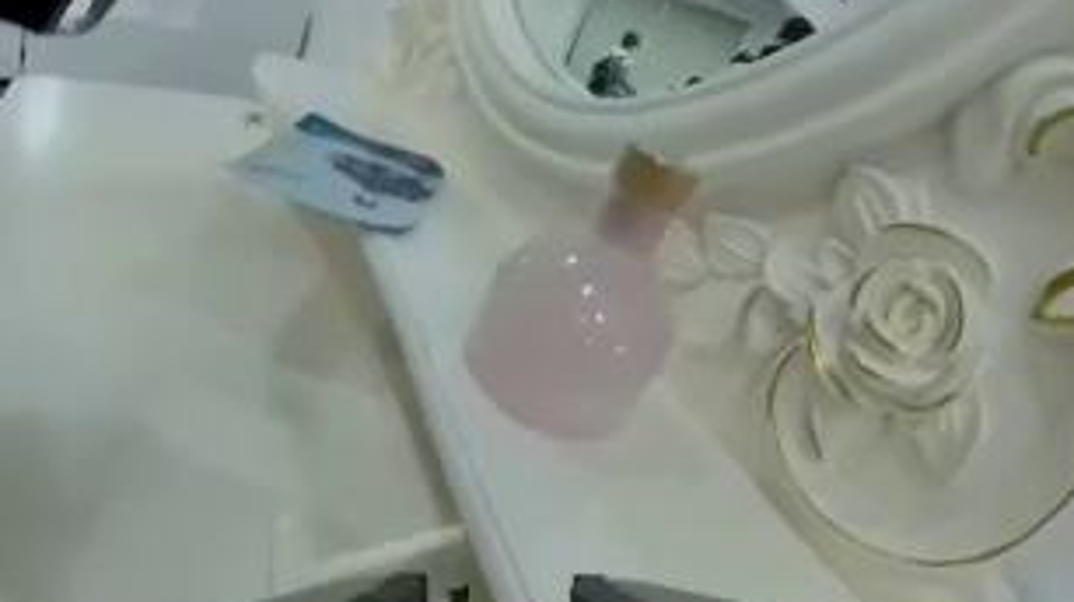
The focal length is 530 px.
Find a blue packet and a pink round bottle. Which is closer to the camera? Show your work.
Blue packet: pixel (337, 173), depth: about 31.4 cm
Pink round bottle: pixel (575, 330), depth: about 18.9 cm
Compare the depths: 18.9 < 31.4
Answer: pink round bottle
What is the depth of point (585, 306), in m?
0.188
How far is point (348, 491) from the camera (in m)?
0.250
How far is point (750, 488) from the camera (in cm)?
21.2
